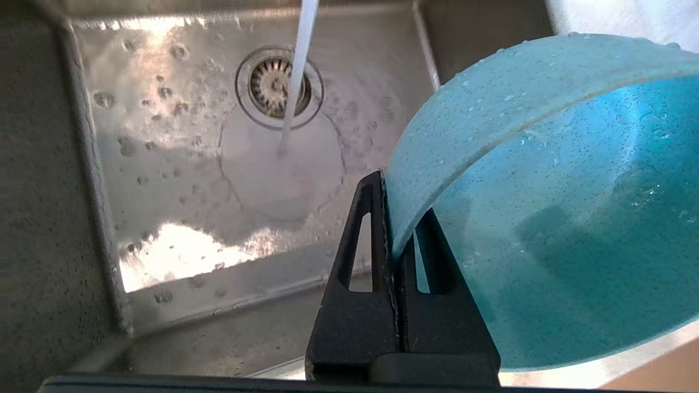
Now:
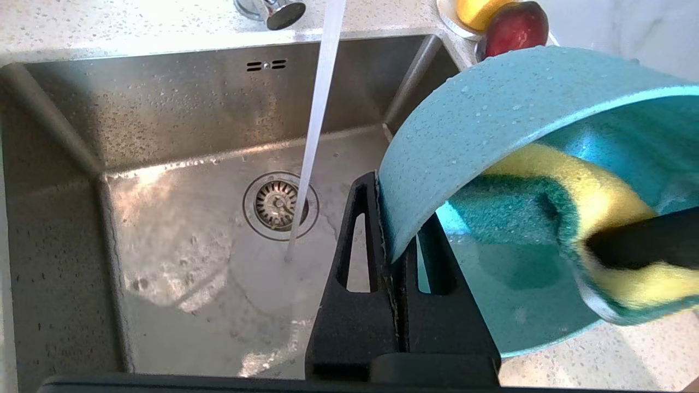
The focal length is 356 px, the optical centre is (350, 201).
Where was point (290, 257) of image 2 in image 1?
[284, 150]
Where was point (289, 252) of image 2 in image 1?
[283, 144]
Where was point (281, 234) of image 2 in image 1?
[275, 121]
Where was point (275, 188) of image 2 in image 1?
[275, 66]
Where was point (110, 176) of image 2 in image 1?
[77, 24]
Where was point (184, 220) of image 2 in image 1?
[165, 91]
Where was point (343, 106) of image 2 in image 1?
out of view
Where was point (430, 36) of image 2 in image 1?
out of view
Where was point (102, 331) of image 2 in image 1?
[70, 203]
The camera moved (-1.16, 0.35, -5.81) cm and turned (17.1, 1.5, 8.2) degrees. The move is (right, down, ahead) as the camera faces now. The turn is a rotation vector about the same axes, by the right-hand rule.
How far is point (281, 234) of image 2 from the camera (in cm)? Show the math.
Match in image 1: (275, 121)
Lens distortion: small
With the camera's turn undone = (275, 121) rotated by (-17.1, -1.5, -8.2) degrees = (264, 240)
Parallax in x = 264 − 281 = -17 px
Pixels from centre = 264 − 350 = -86 px
Depth = (focal length × move right − pixels from centre × move ahead) / parallax = (356 × (-1.16) − (-86) × (-5.81)) / (-17) = (-412.96 − 499.66) / (-17) = -912.62 / (-17) = 53.7 cm
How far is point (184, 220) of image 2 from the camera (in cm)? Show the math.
Match in image 1: (165, 91)
Lens distortion: small
With the camera's turn undone = (165, 91) rotated by (-17.1, -1.5, -8.2) degrees = (154, 227)
Parallax in x = 154 − 184 = -30 px
Pixels from centre = 154 − 350 = -196 px
Depth = (focal length × move right − pixels from centre × move ahead) / parallax = (356 × (-1.16) − (-196) × (-5.81)) / (-30) = (-412.96 − 1138.76) / (-30) = -1551.72 / (-30) = 51.7 cm
